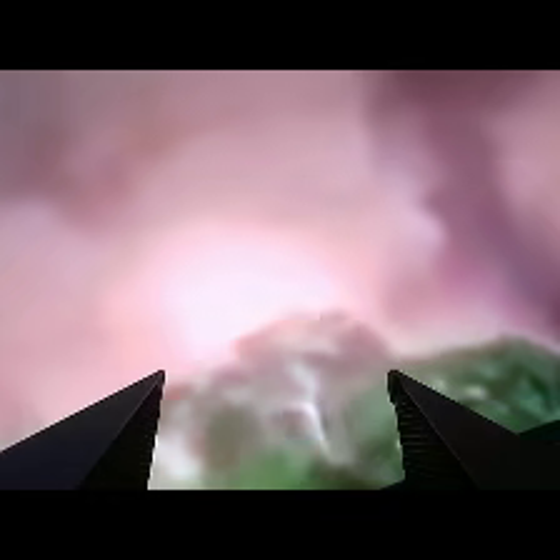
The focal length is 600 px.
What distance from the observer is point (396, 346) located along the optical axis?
0.375 m

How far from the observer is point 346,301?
0.379 meters

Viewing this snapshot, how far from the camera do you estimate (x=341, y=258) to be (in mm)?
377

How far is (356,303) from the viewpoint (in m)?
0.379
